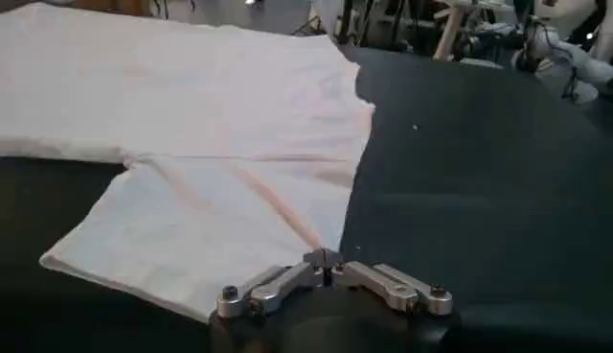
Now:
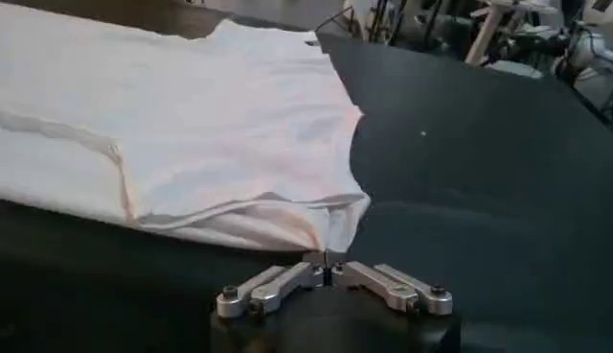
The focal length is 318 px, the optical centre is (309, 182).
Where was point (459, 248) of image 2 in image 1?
[471, 232]
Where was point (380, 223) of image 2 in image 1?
[392, 215]
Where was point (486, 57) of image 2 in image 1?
[451, 55]
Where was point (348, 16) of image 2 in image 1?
[314, 26]
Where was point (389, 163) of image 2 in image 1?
[389, 157]
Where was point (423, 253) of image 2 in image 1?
[439, 240]
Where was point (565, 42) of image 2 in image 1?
[524, 36]
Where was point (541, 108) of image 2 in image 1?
[518, 96]
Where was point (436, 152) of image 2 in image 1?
[431, 144]
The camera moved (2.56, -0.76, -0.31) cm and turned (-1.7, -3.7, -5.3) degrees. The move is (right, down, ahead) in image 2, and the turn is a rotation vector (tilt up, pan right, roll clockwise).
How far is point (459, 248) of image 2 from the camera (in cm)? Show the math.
Same point in image 1: (471, 232)
Lens distortion: small
Without the rotation = (471, 232) rotated by (1.7, 3.7, 5.3) degrees = (492, 240)
Disparity in x = 492 − 459 = 33 px
Pixels from centre = 492 − 309 = 183 px
Depth = (focal length × move right − pixels from centre × move ahead) / disparity = (318 × 2.56 − 183 × (-0.31)) / 33 = (814.08 − (-56.73)) / 33 = 870.81 / 33 = 26.4 cm
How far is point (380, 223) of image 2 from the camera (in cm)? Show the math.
Same point in image 1: (392, 215)
Lens distortion: small
Without the rotation = (392, 215) rotated by (1.7, 3.7, 5.3) degrees = (411, 215)
Disparity in x = 411 − 380 = 31 px
Pixels from centre = 411 − 309 = 102 px
Depth = (focal length × move right − pixels from centre × move ahead) / disparity = (318 × 2.56 − 102 × (-0.31)) / 31 = (814.08 − (-31.62)) / 31 = 845.7 / 31 = 27.3 cm
